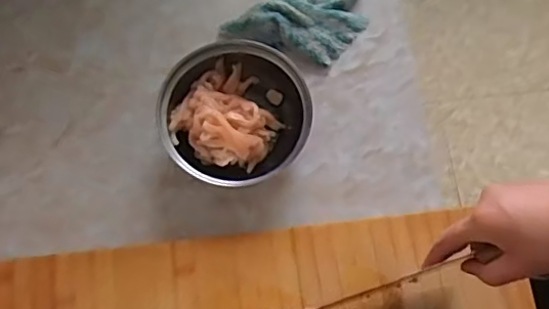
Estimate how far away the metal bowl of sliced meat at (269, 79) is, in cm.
57.4
